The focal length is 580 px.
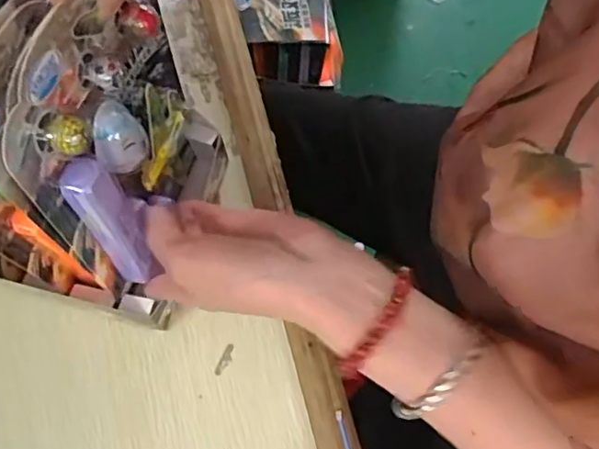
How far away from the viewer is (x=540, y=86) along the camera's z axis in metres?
0.245

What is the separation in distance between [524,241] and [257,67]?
66.8 centimetres

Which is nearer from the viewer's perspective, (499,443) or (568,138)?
(568,138)

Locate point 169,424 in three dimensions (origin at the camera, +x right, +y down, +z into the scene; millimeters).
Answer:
(-90, 140, 396)

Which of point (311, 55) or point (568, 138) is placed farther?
point (311, 55)

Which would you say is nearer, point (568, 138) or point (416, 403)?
point (568, 138)

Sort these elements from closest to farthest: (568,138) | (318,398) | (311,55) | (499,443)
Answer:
(568,138) < (499,443) < (318,398) < (311,55)

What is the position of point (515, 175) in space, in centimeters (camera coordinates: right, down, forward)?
(9.9, -2.2, 26.4)

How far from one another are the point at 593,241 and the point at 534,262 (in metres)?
0.028

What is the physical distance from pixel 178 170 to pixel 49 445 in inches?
8.35

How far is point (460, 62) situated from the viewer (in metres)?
1.311

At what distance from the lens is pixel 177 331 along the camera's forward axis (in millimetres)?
412

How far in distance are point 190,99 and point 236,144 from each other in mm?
62

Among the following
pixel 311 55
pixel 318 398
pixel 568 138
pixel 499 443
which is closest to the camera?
pixel 568 138

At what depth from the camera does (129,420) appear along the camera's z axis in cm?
39.6

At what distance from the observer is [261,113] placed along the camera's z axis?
47.4 cm

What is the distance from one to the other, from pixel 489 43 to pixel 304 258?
3.893ft

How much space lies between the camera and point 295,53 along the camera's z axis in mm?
869

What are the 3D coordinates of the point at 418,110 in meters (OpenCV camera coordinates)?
(0.125, -0.118, 0.609)

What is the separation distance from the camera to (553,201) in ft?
0.844

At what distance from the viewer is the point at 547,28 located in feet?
0.975

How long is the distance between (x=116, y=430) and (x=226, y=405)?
0.255ft

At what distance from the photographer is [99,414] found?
0.399 metres
